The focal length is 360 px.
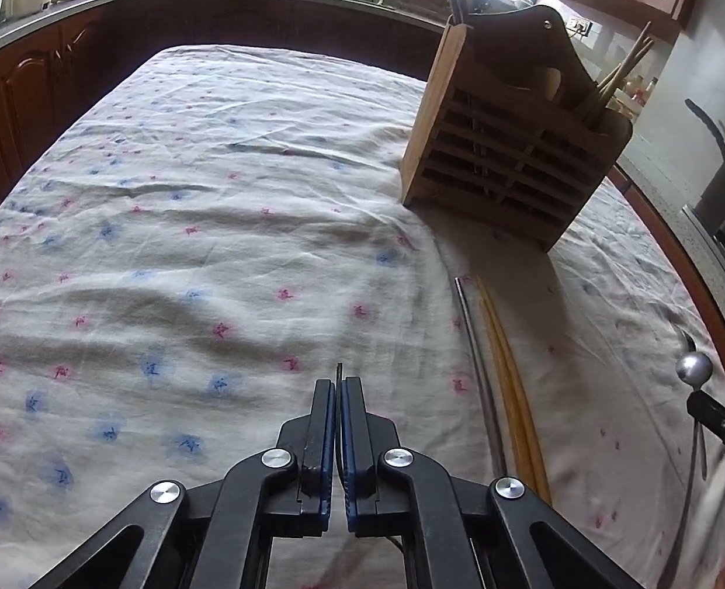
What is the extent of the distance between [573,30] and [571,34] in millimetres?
27

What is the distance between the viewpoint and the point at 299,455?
73 millimetres

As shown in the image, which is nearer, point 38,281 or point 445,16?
point 38,281

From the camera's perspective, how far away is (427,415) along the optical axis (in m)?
0.159

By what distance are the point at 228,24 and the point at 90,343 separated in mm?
1349

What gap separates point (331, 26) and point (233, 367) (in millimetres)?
1330

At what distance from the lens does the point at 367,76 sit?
43.6 centimetres

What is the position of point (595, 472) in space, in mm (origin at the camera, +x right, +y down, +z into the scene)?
(140, 103, 161)

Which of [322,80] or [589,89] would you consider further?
[322,80]

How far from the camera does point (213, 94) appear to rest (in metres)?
0.306

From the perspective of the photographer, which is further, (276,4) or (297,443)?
(276,4)

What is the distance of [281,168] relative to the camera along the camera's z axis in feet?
0.806

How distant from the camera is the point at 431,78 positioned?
0.233m

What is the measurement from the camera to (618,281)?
0.300 m

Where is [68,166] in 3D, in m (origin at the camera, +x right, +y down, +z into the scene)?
(-0.221, -0.099, 0.193)

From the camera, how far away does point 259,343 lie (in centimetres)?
15.7

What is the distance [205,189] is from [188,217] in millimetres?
30
